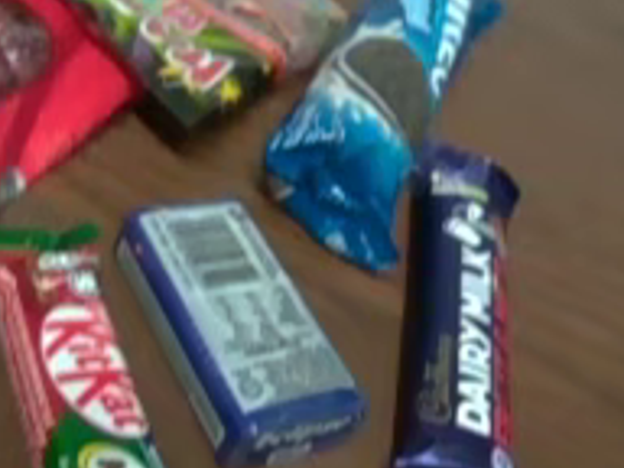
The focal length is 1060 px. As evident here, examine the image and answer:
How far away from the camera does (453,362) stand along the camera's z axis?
0.314 metres

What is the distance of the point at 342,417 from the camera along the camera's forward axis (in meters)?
0.279

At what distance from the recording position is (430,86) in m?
0.364

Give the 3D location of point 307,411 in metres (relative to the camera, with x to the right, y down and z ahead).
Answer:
(-0.002, 0.045, 0.272)

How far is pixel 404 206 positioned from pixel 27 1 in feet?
0.483

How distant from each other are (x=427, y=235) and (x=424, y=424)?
7.8 centimetres

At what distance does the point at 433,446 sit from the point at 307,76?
17.4cm

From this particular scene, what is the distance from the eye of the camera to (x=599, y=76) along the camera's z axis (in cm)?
50.5

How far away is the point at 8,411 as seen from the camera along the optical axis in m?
0.259

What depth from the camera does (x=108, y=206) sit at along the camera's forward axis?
32.4 centimetres

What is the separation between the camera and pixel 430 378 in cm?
30.8

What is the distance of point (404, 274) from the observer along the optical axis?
0.356 m

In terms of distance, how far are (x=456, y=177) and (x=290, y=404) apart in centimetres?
13.4

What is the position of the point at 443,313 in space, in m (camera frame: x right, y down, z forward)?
(0.037, 0.024, 0.328)

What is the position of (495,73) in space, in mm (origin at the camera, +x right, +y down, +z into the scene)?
(75, -69, 473)

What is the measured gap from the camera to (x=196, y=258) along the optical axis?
29.1cm
